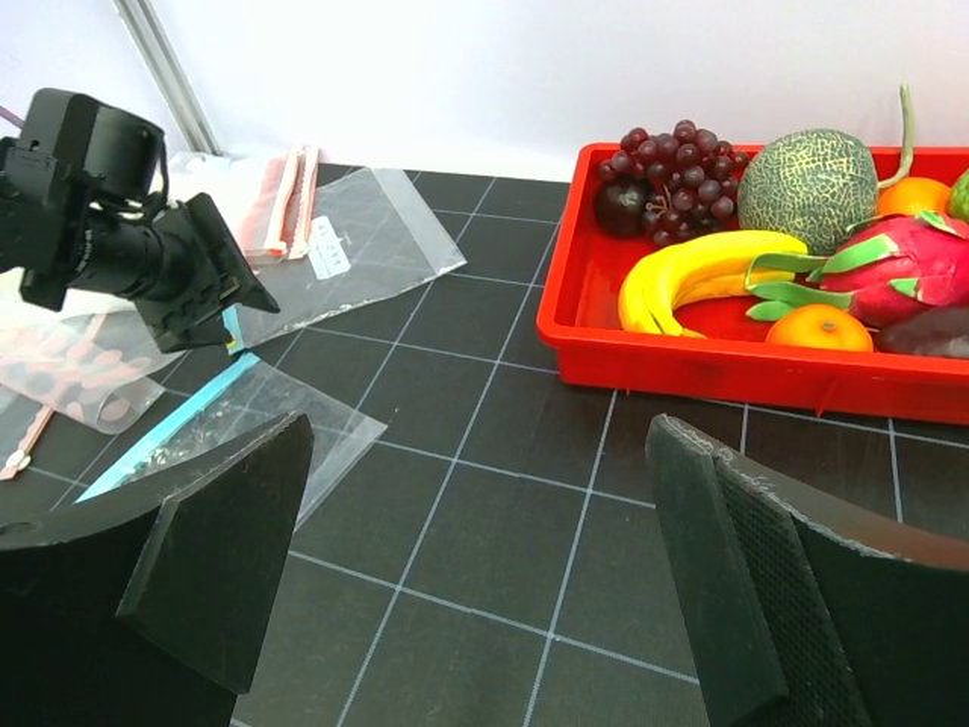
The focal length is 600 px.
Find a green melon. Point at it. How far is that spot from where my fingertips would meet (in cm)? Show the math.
Where the fingertips would meet: at (475, 434), depth ≈ 14.9 cm
Green melon: at (809, 188), depth ≈ 49.0 cm
Ahead = object depth - fingertip depth = 49.0 - 14.9 = 34.1 cm
Right of the fingertips ≈ 27.1 cm
Down from the fingertips ≈ -16.3 cm
Total distance = √(ahead² + right² + down²) = √(34.1² + 27.1² + (-16.3)²) = 46.5 cm
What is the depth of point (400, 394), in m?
0.529
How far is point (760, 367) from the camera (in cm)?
43.0
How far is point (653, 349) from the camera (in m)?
0.430
